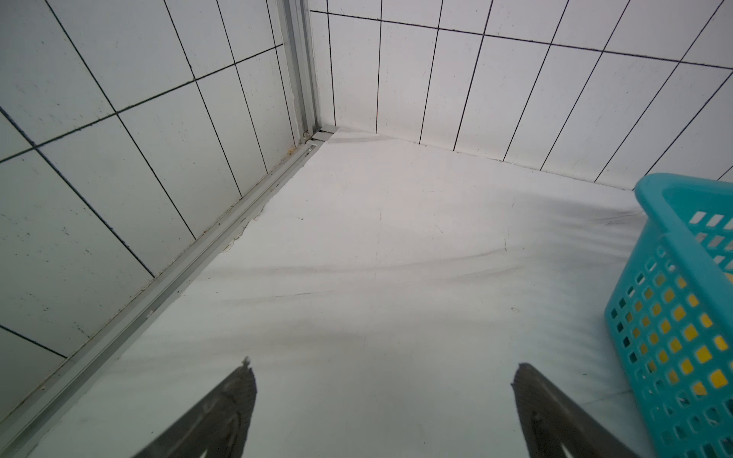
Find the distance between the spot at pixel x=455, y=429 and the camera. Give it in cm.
About 15.4 cm
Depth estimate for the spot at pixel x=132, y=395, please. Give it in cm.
About 15.8 cm
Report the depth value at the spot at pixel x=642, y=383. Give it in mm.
About 165 mm
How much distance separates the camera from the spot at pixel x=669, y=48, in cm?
About 27.7 cm
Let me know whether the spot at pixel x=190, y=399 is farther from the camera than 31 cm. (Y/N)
N
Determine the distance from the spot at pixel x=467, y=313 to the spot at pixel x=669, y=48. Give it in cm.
About 35.4 cm
